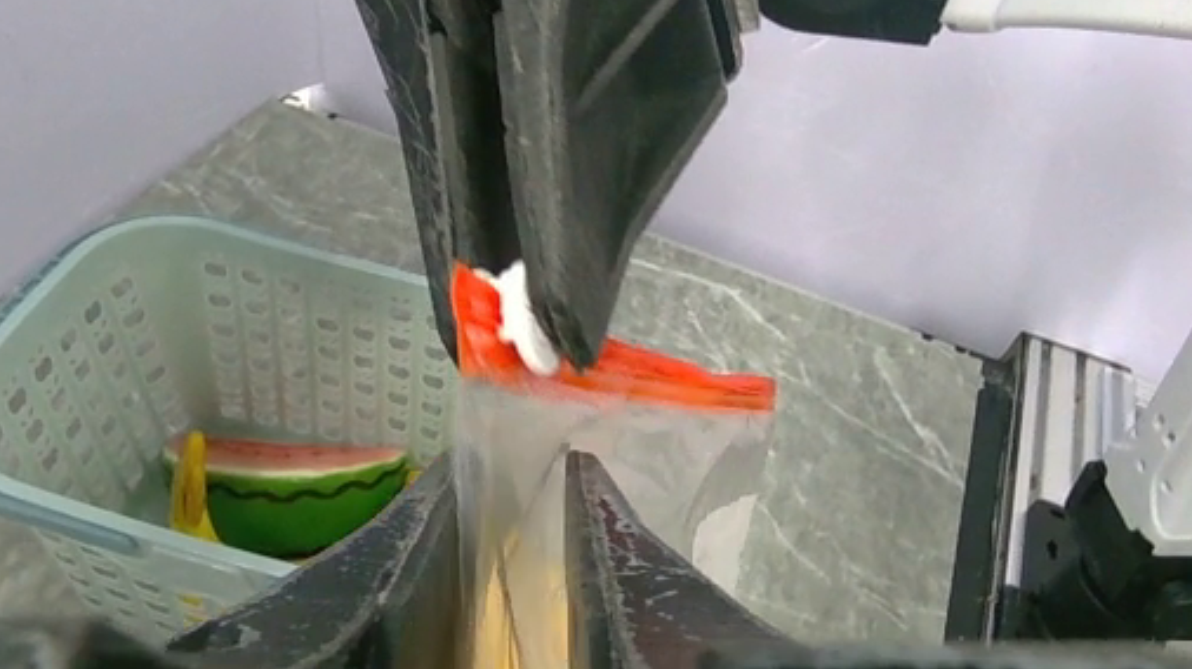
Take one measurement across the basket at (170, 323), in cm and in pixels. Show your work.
True size ≈ 20.9 cm
Opposite edges: (32, 525), (363, 264)
Size in pixels = √((363 - 32)² + (525 - 264)²) = 422 px
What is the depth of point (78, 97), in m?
0.68
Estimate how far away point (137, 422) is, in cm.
55.2
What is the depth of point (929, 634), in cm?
58.8
